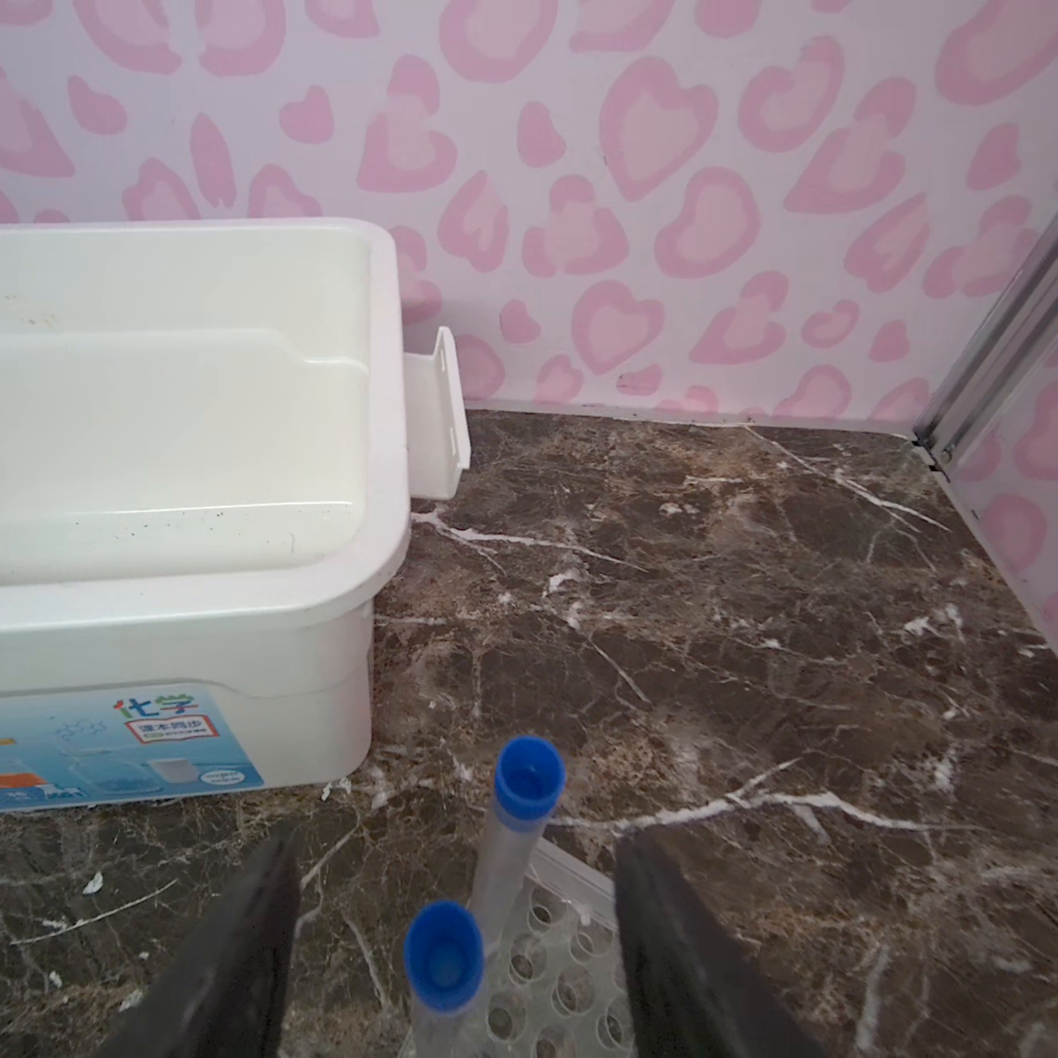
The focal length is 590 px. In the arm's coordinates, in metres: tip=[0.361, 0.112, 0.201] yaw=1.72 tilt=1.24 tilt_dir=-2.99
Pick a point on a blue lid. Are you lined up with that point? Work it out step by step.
Blue lid: pixel (443, 938)
Where the gripper would land if lowered vertically: (447, 918)
Error right in the picture ~ 0.000 m
Error up in the picture ~ -0.003 m
Picture right, in the arm's axes = (cos(yaw), sin(yaw)) = (cos(1.72), sin(1.72)) = (-0.149, 0.989)
Picture up, in the arm's axes = (-sin(yaw), cos(yaw)) = (-0.989, -0.149)
Move = error right * picture right + error up * picture up = 0.000 * (-0.149, 0.989) + (-0.003) * (-0.989, -0.149) = (0.003, 0.000) m
Goal = tip + move = (0.361, 0.112) + (0.003, 0.000) = (0.364, 0.112) m
Distance to move = sqrt(0.003**2 + 0.000**2) = 0.003 m
Lined up (within 0.02 m)? 0.003 < 0.02, so yes
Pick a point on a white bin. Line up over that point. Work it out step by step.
White bin: pixel (9, 475)
Where the gripper would land if lowered vertically: (447, 918)
Error right in the picture ~ -0.276 m
Error up in the picture ~ 0.254 m
Picture right, in the arm's axes = (cos(yaw), sin(yaw)) = (cos(1.72), sin(1.72)) = (-0.149, 0.989)
Picture up, in the arm's axes = (-sin(yaw), cos(yaw)) = (-0.989, -0.149)
Move = error right * picture right + error up * picture up = -0.276 * (-0.149, 0.989) + 0.254 * (-0.989, -0.149) = (-0.210, -0.311) m
Goal = tip + move = (0.361, 0.112) + (-0.210, -0.311) = (0.151, -0.199) m
Distance to move = sqrt((-0.210)**2 + (-0.311)**2) = 0.375 m
Lined up before the move (within 0.02 m)? 0.375 >= 0.02, so no
